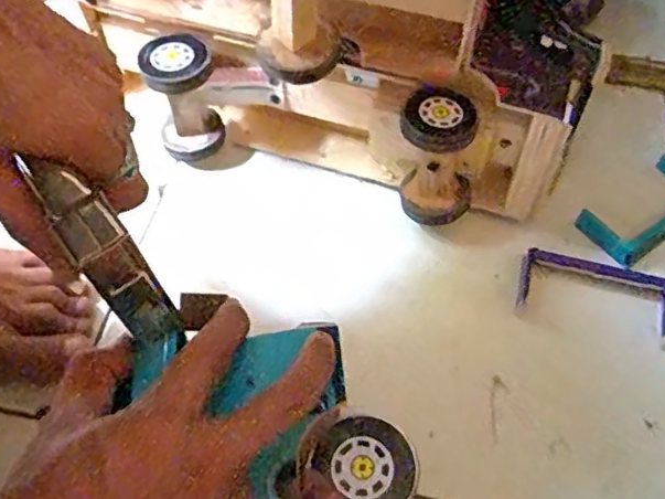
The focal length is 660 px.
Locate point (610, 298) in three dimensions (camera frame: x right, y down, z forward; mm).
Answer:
(198, 35, 467)

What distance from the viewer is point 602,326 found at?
1.504 ft

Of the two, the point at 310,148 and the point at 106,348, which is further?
the point at 310,148

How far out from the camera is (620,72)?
0.601m

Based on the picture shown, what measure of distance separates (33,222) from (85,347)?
0.156m

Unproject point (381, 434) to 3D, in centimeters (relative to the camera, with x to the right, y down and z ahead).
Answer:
(2.3, 8.9, 31.7)

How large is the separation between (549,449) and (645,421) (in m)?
0.067

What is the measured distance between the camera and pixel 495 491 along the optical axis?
0.397m

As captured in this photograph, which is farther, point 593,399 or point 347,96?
point 347,96

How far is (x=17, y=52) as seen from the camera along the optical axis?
0.939 ft

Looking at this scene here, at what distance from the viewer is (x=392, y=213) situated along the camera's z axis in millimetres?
513

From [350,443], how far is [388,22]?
26.5 cm

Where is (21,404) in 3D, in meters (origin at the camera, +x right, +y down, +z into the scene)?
(-0.193, 0.096, 0.413)

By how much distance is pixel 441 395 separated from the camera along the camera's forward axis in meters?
0.432

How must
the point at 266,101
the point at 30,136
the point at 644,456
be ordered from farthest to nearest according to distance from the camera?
1. the point at 266,101
2. the point at 644,456
3. the point at 30,136

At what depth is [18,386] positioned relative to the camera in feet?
1.346

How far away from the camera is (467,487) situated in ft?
1.302

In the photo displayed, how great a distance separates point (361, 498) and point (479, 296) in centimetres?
21.4

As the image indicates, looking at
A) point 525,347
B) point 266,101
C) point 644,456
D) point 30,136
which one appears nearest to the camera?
point 30,136

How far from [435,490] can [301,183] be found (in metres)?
0.253

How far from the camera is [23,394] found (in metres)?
0.412

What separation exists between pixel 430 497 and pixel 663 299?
0.217m

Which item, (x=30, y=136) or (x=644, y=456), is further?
(x=644, y=456)
